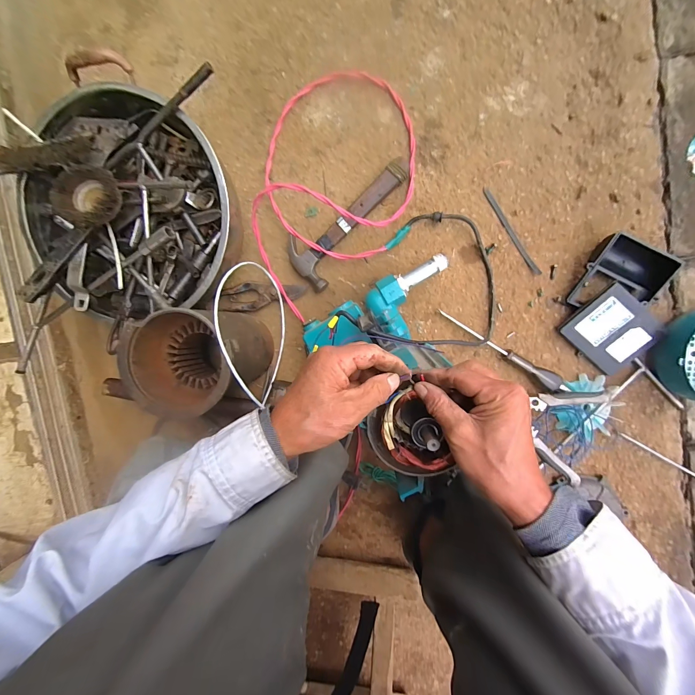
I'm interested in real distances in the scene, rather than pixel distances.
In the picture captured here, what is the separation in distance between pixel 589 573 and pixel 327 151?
0.612m

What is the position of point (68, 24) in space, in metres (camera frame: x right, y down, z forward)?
(-0.481, -0.558, 0.542)

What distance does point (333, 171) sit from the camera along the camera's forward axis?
53.3 cm

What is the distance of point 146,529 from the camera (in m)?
0.235

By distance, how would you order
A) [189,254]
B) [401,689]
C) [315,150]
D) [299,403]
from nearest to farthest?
[299,403], [189,254], [315,150], [401,689]

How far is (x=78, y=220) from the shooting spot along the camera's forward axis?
39.6 cm

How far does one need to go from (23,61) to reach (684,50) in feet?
3.689

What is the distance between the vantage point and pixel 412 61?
1.655 ft

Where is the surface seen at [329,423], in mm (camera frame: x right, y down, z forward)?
(-15, 61, 255)

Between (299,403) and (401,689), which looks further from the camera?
(401,689)

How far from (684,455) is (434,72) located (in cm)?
75.6

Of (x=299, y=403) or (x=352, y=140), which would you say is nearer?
(x=299, y=403)

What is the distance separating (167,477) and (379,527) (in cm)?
44.2

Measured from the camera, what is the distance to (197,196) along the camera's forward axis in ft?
1.533

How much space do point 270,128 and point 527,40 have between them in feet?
1.400

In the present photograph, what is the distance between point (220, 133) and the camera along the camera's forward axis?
54.7cm

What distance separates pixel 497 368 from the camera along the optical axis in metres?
0.535

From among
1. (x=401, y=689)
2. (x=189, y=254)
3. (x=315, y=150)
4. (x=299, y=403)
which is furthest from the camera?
(x=401, y=689)

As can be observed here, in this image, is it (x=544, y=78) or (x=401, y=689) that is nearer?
(x=544, y=78)

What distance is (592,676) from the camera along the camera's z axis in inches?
7.28

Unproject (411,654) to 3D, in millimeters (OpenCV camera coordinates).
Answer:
(122, 585, 598)

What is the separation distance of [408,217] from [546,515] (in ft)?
1.490

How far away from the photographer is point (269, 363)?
1.848 ft
